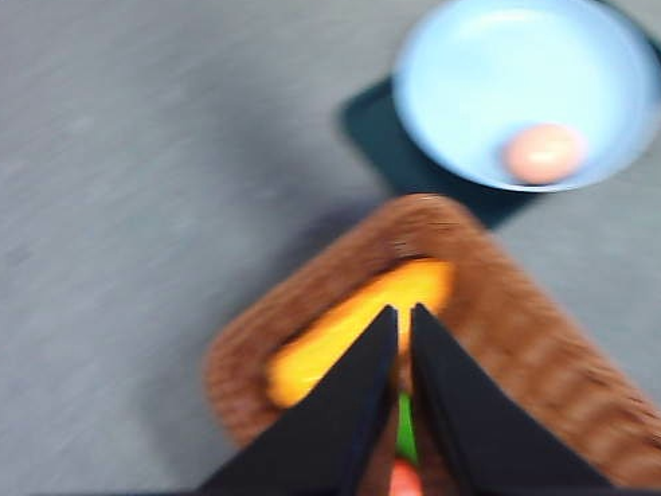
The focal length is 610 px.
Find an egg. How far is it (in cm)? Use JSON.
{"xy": [546, 152], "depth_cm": 46.2}
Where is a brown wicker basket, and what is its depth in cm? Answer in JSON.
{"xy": [531, 347], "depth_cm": 39.9}
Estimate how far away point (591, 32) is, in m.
0.545
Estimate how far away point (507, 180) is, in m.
0.490
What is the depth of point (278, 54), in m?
0.572
